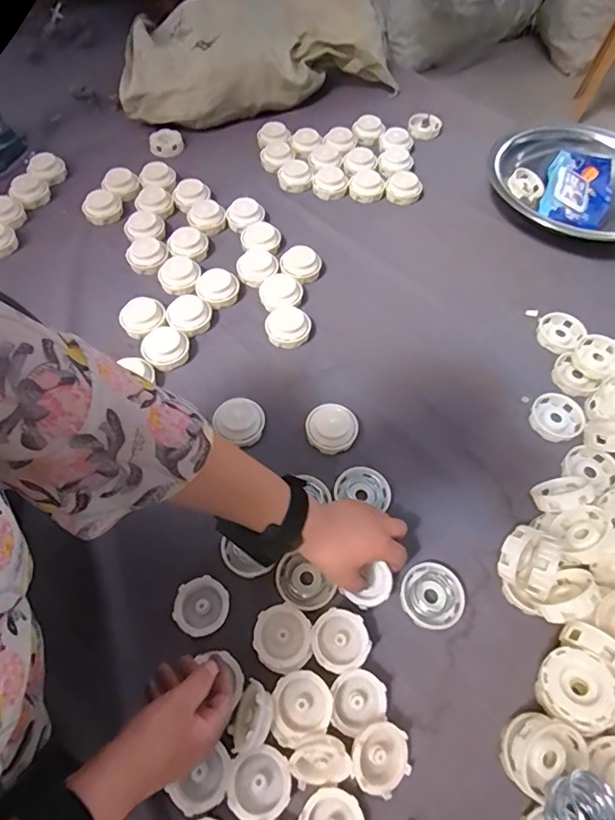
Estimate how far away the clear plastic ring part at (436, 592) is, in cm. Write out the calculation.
Opposite edges: (432, 561), (432, 630)
Real size ≈ 7.1 cm
Size in the image = 630 - 561 = 69 px
Focal length ≈ 500 px
Distance = focal length × real size / size in the image = 500 × 7.1 / 69 = 51.4 cm
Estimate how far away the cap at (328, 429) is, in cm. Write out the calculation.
Opposite edges: (304, 429), (359, 429)
Real size ≈ 6.7 cm
Size in the image = 359 - 304 = 55 px
Distance = focal length × real size / size in the image = 500 × 6.7 / 55 = 60.9 cm
